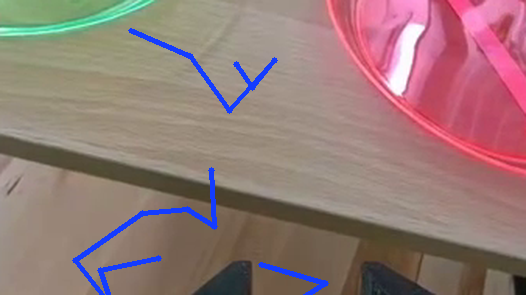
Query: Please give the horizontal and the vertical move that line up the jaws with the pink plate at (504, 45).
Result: Jog 9.8 cm to the right and 4.2 cm up.
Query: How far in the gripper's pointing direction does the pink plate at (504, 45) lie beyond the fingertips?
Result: 14.1 cm from the fingertips.
